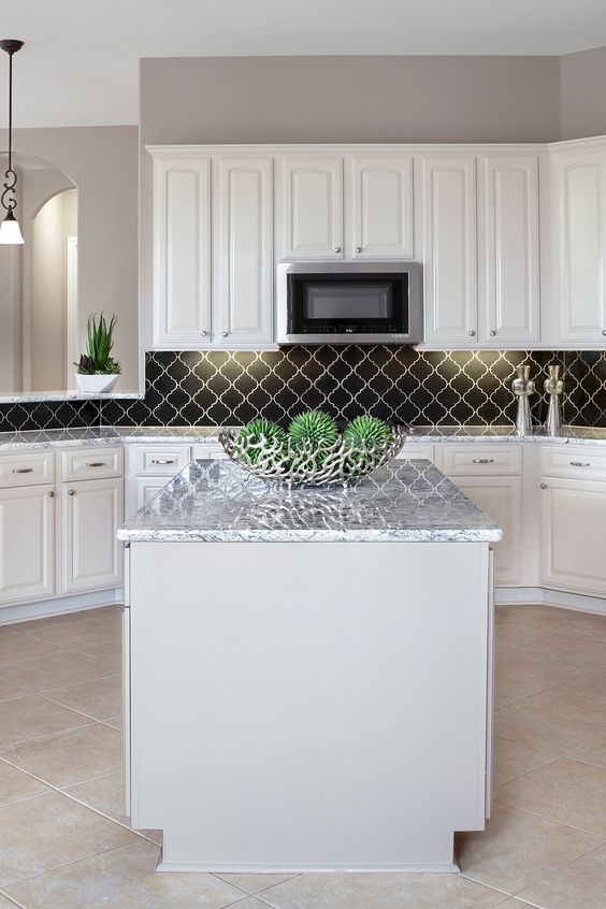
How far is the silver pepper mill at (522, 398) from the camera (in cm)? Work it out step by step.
Opposite edges: (523, 364), (523, 436)
Actual size ≈ 38.1 cm
Size in the image = 436 − 364 = 72 px
Focal length ≈ 980 px
Depth = focal length × actual size ÷ size in the image = 980 × 38.1 ÷ 72 = 518.6 cm
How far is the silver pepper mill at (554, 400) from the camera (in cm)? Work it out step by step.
Opposite edges: (553, 364), (553, 437)
Actual size ≈ 38.0 cm
Size in the image = 437 − 364 = 73 px
Depth = focal length × actual size ÷ size in the image = 980 × 38.0 ÷ 73 = 510.1 cm
